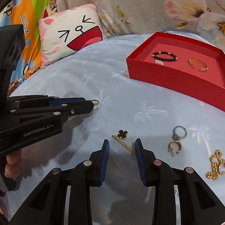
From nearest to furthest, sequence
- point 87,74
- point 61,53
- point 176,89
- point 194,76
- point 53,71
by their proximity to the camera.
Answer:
point 194,76, point 176,89, point 87,74, point 53,71, point 61,53

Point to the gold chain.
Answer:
(126,146)

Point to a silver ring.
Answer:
(179, 132)

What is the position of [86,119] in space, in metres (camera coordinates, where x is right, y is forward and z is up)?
(-0.041, 0.163, -0.011)

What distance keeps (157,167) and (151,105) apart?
0.111 meters

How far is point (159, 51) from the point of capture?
0.872ft

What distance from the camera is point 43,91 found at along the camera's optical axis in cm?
26.3

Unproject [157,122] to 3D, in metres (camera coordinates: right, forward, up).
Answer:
(0.061, 0.138, -0.014)

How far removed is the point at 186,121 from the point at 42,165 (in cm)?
22.7

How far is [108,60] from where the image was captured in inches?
11.64

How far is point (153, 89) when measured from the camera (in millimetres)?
182

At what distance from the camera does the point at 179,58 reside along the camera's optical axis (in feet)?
0.749

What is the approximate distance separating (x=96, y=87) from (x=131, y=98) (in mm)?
79

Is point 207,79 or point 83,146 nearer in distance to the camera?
point 83,146

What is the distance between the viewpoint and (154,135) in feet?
0.416

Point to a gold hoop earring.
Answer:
(175, 146)

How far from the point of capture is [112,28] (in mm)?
470

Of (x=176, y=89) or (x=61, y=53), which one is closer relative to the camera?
(x=176, y=89)

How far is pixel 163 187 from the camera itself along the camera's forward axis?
4.7 centimetres

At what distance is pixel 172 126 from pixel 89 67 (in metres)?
0.267
